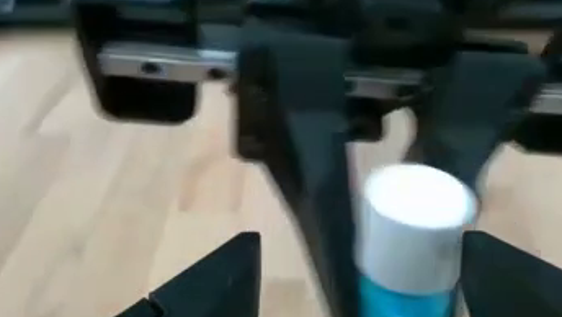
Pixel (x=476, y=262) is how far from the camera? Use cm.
9.7 cm
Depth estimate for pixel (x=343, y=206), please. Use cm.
12.9 cm
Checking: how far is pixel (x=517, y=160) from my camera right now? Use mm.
364 mm
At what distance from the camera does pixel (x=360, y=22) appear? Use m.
0.158 m
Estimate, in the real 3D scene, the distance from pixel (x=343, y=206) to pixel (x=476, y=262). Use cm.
3.9 cm
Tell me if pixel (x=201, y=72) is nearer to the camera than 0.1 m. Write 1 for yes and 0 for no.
0
